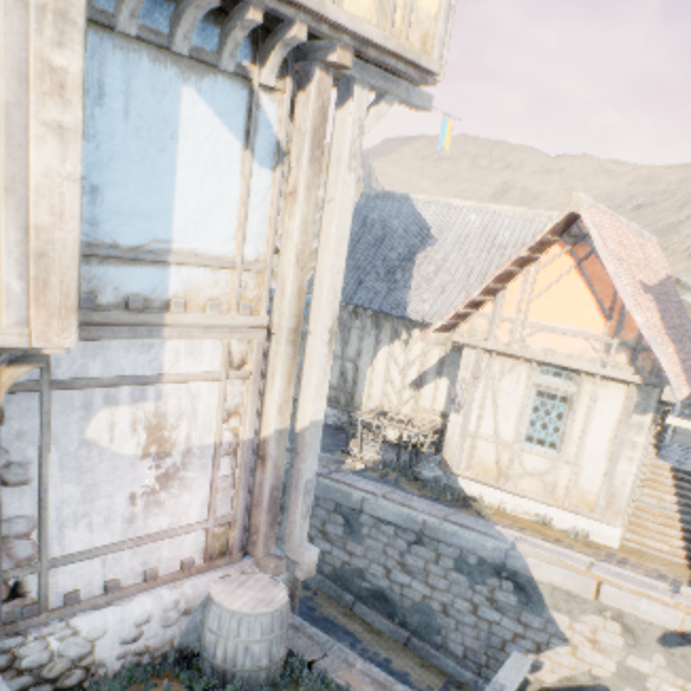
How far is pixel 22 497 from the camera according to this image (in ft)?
20.3

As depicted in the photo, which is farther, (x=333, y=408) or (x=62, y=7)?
(x=333, y=408)

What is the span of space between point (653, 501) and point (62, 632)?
11957mm

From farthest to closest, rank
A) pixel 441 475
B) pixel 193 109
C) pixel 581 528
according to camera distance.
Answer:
1. pixel 441 475
2. pixel 581 528
3. pixel 193 109

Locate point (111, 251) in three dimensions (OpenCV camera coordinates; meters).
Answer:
(-2.09, -0.79, 6.42)

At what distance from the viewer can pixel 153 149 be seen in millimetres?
6601

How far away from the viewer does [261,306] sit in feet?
25.8

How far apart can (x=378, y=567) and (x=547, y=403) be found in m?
4.93

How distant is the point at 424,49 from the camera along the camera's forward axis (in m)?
8.15

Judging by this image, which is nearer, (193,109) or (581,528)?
(193,109)

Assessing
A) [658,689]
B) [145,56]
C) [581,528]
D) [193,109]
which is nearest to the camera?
[145,56]

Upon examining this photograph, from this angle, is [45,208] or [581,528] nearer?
[45,208]

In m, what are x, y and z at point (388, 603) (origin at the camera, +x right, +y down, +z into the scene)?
(0.93, 5.53, 13.75)

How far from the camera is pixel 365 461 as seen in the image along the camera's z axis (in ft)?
53.4

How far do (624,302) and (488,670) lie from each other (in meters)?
7.50

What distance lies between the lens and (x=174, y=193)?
684 centimetres

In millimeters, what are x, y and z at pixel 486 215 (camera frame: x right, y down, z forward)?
(3788, -3308, 18786)

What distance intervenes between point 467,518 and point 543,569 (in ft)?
6.58

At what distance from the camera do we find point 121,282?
6.58 m

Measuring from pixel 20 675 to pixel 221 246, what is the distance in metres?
4.68

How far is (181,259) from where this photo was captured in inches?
274

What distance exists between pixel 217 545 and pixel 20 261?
14.8ft

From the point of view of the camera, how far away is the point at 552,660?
39.0ft
